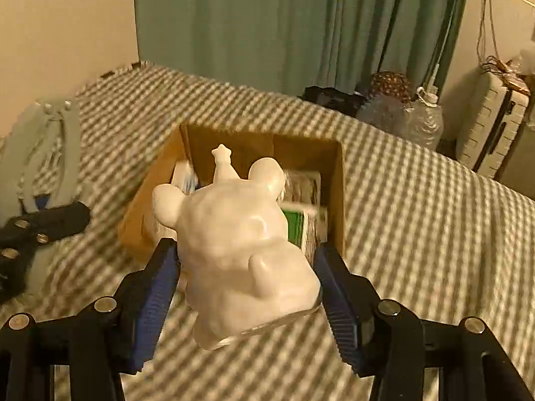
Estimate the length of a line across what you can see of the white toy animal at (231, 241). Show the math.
True size ≈ 4.2 cm
Edges: (179, 259), (287, 224)
Size in pixels = √((287 − 179)² + (259 − 224)²) = 114 px
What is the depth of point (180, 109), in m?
0.622
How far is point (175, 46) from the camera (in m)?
0.987
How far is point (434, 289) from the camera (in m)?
0.315
